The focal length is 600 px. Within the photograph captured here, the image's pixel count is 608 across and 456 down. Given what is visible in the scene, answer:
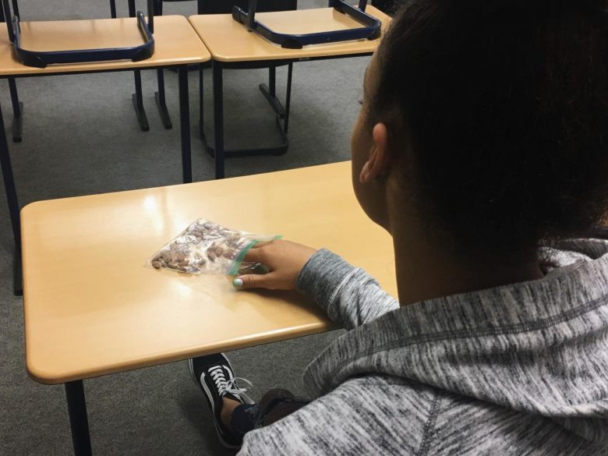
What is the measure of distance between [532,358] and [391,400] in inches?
5.3

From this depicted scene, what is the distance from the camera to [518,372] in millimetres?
544

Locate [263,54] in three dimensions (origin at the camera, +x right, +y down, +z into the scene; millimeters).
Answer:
(-134, -568, 1955)

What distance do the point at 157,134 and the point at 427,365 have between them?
264cm

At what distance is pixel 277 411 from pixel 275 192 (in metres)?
0.47

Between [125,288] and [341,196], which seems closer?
[125,288]

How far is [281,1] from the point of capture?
9.55 feet

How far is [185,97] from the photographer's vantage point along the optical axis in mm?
2101

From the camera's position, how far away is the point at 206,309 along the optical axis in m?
1.01

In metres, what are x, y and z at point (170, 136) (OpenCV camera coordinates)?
(-0.67, -0.46, 2.98)

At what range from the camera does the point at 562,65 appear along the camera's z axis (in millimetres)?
479

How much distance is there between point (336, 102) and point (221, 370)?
2124 mm

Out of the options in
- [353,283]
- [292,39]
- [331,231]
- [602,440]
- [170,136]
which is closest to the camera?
[602,440]

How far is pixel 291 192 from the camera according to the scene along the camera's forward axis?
1333mm

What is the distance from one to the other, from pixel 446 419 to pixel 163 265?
67 cm

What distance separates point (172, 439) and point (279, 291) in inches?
29.8

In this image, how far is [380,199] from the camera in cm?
69

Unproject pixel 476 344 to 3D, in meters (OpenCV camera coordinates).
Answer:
(0.16, 0.11, 0.55)

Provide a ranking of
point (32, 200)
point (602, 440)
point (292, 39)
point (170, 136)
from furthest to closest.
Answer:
point (170, 136) > point (32, 200) > point (292, 39) > point (602, 440)

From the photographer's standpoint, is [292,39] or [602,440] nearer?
[602,440]

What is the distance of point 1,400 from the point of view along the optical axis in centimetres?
163

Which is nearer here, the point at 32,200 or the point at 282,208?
the point at 282,208

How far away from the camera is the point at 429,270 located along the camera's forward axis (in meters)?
0.65
